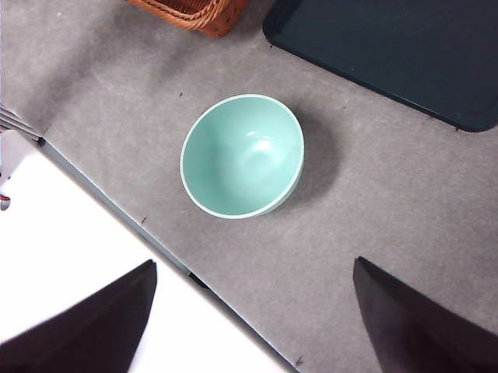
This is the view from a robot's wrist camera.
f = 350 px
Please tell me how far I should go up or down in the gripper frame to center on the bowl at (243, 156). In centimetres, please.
down by 3.3
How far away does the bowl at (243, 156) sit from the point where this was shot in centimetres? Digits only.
37.0
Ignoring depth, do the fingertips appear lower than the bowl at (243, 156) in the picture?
yes
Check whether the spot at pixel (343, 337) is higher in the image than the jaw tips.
no
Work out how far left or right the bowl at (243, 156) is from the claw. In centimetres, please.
left by 1.2
